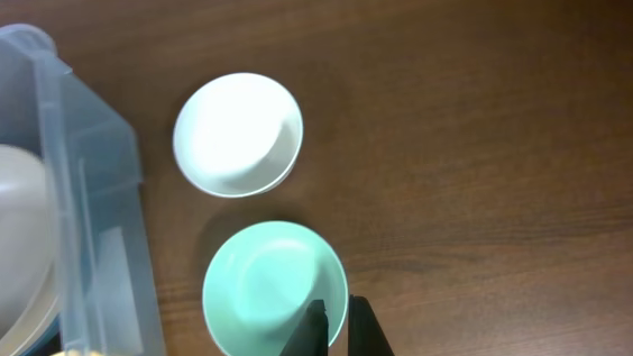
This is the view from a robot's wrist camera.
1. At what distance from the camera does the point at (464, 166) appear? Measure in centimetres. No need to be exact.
~35 centimetres
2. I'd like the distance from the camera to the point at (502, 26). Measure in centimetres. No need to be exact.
~39 centimetres
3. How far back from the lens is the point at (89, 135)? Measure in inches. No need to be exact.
~12 inches
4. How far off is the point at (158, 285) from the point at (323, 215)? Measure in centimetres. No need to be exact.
~18 centimetres
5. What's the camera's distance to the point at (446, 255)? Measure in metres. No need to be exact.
~0.33 metres
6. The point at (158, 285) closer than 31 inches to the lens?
yes
